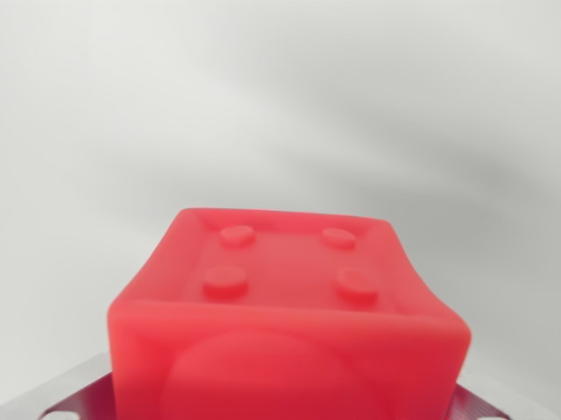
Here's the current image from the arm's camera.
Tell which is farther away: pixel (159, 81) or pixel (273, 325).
Pixel (159, 81)
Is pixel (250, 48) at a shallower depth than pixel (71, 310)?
Yes
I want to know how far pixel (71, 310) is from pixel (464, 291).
9.0 in
